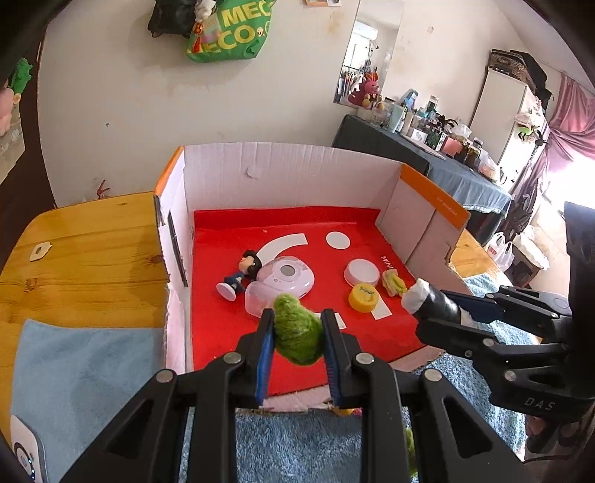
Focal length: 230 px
Query: If this image had been mistakenly mirrored left-to-right, on which side of the yellow disc at (364, 297) would the figurine at (251, 263) appear, right or left?
Result: right
Query: If the yellow disc at (364, 297) is dragged toward the figurine at (251, 263), which side of the yellow disc at (364, 297) leads, right or left?
Result: left
